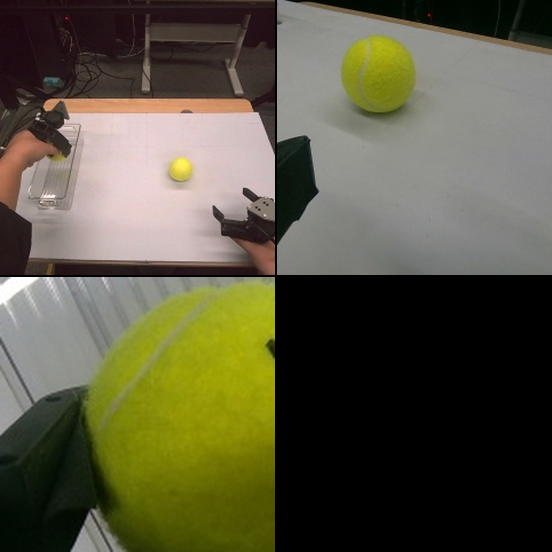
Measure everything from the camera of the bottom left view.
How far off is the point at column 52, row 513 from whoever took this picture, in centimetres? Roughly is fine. 8 cm
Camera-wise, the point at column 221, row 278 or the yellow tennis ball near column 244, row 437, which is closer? the yellow tennis ball near column 244, row 437
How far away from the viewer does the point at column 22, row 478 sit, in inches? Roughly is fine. 3 in
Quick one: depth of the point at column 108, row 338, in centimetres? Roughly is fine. 19 cm
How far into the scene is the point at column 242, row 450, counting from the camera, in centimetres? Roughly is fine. 7 cm
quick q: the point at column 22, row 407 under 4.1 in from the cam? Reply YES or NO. NO
